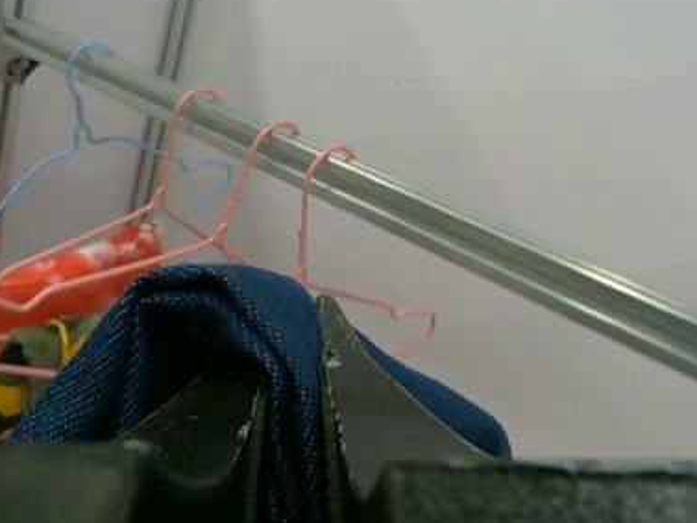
The camera is separated from pixel [217, 52] by 1007 mm.
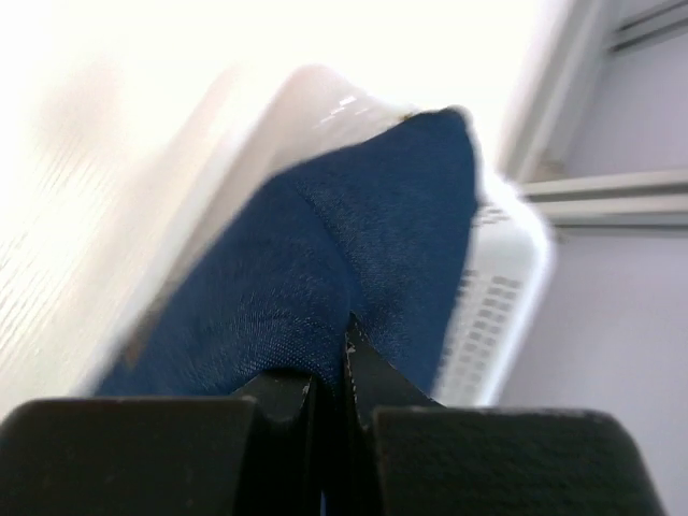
The camera is separated from pixel [212, 60] by 326 mm.
